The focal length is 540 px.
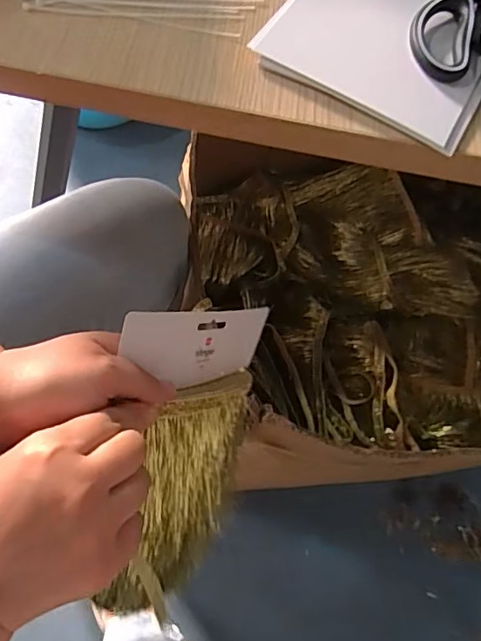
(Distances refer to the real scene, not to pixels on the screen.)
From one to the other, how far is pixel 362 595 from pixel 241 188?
65.7 centimetres

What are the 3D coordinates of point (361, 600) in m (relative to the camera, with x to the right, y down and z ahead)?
(0.179, 0.425, 0.912)

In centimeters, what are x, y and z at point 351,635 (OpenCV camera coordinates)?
(15.9, 46.7, 89.4)

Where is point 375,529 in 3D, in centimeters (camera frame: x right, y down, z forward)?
(21.6, 33.7, 96.2)

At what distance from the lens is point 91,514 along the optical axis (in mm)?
255

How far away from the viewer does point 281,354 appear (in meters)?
0.711

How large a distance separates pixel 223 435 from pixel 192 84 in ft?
0.809

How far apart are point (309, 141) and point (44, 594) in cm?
28.1

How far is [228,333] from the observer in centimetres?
40.4

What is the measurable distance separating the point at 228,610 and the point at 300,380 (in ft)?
1.367

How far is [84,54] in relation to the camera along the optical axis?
310 millimetres

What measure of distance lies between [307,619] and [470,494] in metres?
0.344

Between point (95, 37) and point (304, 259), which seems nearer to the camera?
point (95, 37)

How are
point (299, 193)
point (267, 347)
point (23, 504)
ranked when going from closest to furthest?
point (23, 504) < point (267, 347) < point (299, 193)

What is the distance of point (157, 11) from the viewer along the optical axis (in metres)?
0.334

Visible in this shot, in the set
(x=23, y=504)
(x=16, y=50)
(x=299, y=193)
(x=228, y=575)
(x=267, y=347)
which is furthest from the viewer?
(x=228, y=575)

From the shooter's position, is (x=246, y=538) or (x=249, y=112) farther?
(x=246, y=538)

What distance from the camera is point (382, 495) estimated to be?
990mm

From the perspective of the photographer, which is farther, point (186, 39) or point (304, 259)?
point (304, 259)

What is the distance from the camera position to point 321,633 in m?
0.892

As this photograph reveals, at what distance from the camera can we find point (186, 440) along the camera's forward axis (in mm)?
365

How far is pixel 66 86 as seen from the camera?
30.7cm

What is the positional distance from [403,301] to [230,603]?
0.531 metres
